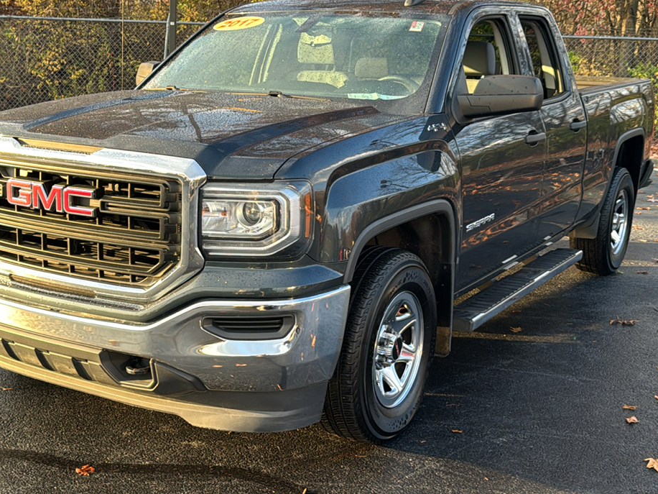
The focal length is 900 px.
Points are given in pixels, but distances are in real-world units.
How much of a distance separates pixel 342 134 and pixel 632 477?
188 centimetres

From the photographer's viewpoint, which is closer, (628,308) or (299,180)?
(299,180)

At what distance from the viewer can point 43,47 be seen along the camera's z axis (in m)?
15.9

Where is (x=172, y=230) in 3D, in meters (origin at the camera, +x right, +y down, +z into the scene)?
(-0.57, -0.06, 3.27)

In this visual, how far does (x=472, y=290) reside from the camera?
4983mm

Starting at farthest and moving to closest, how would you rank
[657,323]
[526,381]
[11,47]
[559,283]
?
[11,47]
[559,283]
[657,323]
[526,381]

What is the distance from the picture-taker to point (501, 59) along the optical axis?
17.8ft

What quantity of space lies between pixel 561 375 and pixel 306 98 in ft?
6.91

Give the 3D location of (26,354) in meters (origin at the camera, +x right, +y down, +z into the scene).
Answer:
(-1.22, 0.43, 3.57)

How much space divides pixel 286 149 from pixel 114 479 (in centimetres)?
149

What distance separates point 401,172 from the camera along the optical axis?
3855 mm

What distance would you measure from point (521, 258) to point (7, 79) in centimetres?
1296

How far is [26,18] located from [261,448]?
13.0 metres

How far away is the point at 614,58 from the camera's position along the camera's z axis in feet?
54.1

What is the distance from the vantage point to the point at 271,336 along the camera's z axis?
10.8ft

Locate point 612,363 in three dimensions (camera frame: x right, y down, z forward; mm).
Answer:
(1639, 673, 5314)

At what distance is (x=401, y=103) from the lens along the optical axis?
4.35 m

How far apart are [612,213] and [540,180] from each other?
2.01m

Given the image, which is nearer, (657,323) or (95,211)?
(95,211)

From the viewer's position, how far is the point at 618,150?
708 cm

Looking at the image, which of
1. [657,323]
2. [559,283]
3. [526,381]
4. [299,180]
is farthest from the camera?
[559,283]

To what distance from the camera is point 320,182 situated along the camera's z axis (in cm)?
335

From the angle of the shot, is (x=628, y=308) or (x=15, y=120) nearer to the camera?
(x=15, y=120)
